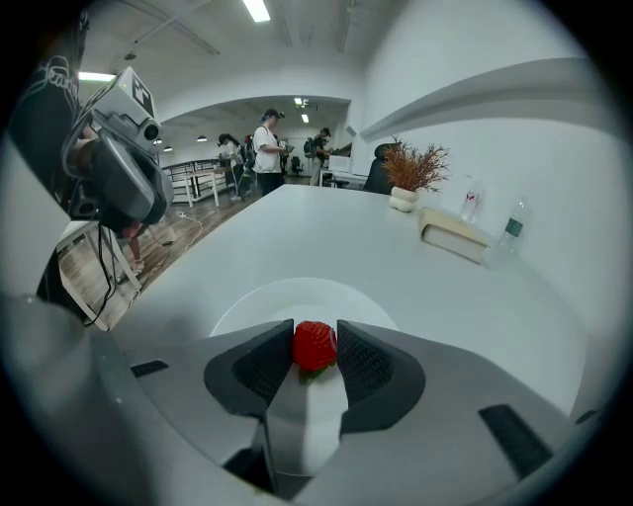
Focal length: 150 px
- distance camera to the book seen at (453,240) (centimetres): 25.6
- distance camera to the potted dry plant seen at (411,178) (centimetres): 44.4
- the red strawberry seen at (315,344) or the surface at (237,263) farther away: surface at (237,263)
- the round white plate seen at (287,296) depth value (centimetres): 14.1
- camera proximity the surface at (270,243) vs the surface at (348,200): surface at (270,243)
